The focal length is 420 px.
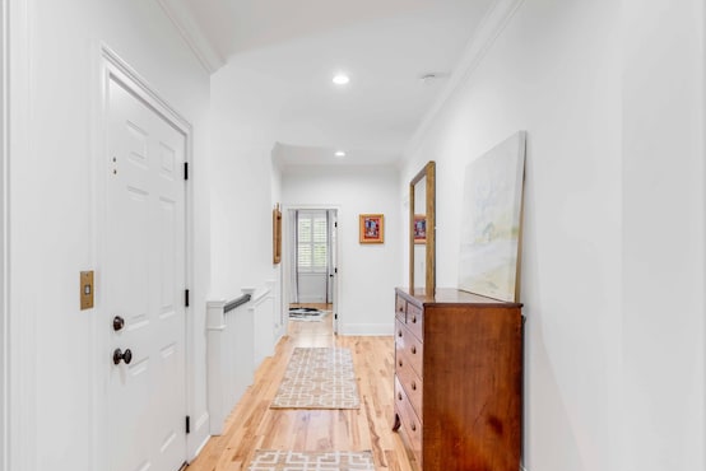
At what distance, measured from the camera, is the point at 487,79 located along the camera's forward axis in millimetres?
2441

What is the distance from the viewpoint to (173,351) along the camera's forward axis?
6.92 feet

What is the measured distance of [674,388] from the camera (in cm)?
50

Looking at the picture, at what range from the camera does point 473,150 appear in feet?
8.76

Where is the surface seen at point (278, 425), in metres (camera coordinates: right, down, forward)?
(-0.51, 1.29, 2.79)

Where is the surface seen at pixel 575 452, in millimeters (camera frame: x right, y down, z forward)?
(801, 786, 1534)

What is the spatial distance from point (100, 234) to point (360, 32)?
5.80 ft

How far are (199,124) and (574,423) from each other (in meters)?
2.38

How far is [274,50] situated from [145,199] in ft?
4.38

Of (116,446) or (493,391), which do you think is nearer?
(116,446)

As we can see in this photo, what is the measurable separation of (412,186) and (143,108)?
305cm

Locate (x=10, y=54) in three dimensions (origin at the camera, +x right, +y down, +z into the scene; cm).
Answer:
(-90, -48, 108)

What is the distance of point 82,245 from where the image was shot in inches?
54.2

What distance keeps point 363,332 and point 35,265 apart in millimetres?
5013

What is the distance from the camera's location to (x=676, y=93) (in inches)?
19.5

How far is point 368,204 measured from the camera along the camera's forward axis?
600 centimetres

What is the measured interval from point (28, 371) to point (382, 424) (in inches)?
88.2

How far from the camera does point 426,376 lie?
190 centimetres

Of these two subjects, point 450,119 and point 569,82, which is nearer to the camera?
point 569,82

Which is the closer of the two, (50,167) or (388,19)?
(50,167)

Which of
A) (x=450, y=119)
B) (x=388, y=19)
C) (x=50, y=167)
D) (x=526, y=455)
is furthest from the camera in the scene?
(x=450, y=119)

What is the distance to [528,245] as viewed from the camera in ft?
6.24

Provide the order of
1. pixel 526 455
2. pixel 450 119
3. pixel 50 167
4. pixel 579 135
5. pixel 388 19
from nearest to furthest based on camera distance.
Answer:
pixel 50 167 → pixel 579 135 → pixel 526 455 → pixel 388 19 → pixel 450 119
